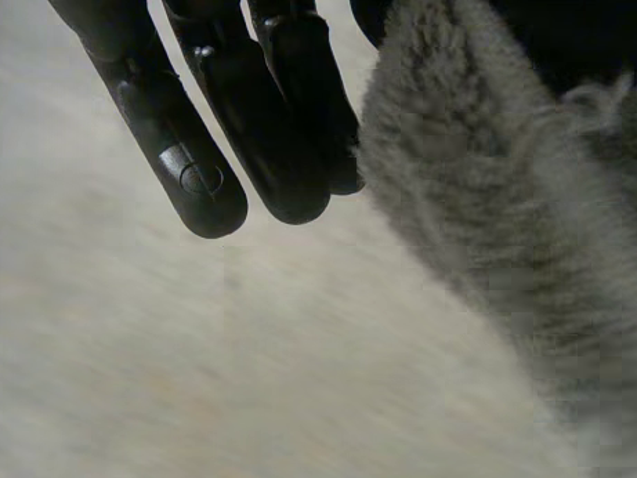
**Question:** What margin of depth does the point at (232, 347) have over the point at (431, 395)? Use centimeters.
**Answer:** 8.4 cm

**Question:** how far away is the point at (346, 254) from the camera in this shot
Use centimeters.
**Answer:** 60.3 cm

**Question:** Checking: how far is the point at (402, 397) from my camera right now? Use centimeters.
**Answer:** 53.3 cm

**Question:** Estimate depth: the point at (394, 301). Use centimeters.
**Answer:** 56.9 cm

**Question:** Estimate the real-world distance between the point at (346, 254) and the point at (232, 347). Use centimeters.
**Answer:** 16.1 cm

